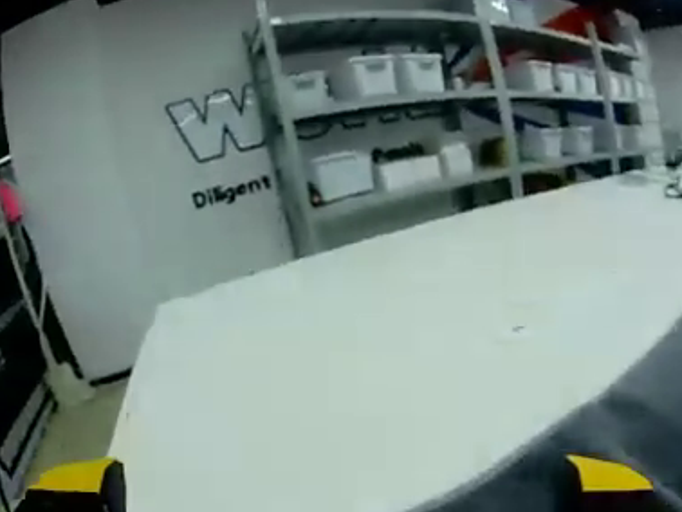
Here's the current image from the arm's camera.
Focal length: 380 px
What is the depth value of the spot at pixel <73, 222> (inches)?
Depth: 94 inches.
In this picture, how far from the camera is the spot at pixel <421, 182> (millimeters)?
It's 2563 millimeters away.
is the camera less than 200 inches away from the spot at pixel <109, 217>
Yes
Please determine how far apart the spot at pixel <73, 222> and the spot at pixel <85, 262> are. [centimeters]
It comes to 32 centimeters.
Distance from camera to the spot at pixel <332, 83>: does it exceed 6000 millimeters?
No
